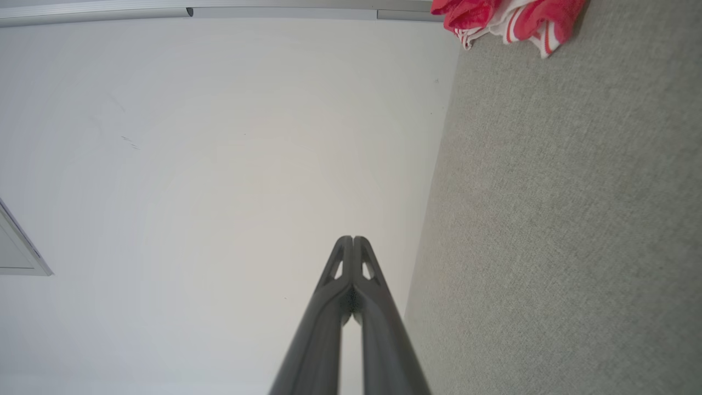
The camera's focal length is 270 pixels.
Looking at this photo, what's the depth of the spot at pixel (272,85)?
56.2 cm
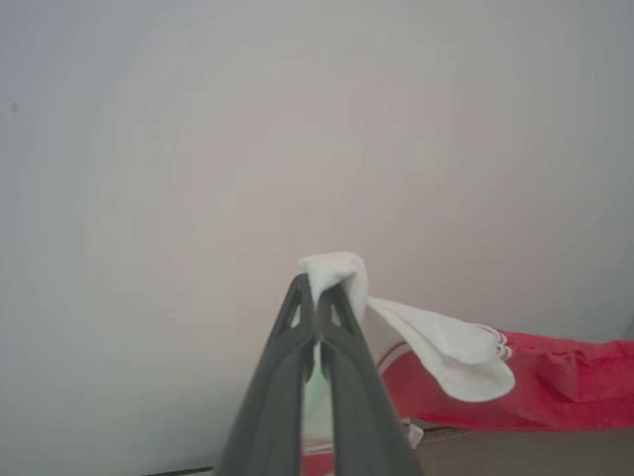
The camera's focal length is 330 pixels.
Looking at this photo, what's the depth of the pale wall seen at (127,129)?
31.1 cm
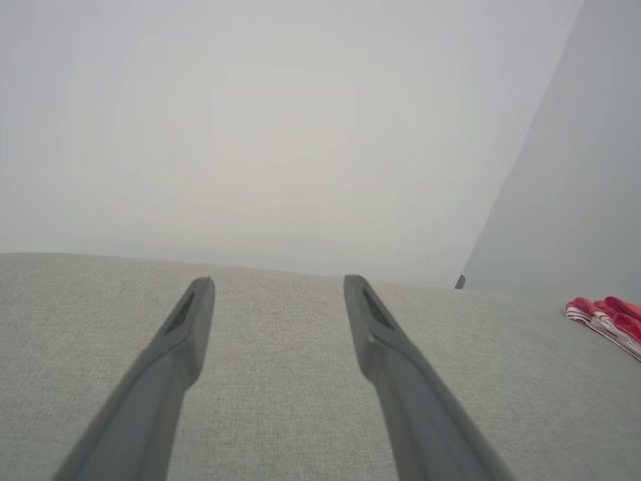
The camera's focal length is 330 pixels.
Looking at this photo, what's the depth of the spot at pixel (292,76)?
54.8 cm
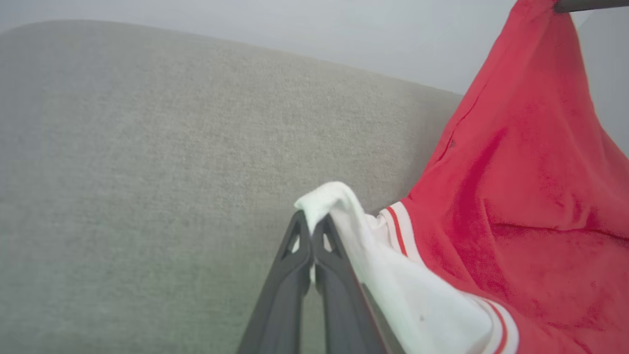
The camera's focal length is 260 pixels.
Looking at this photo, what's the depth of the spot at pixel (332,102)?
26.4 cm
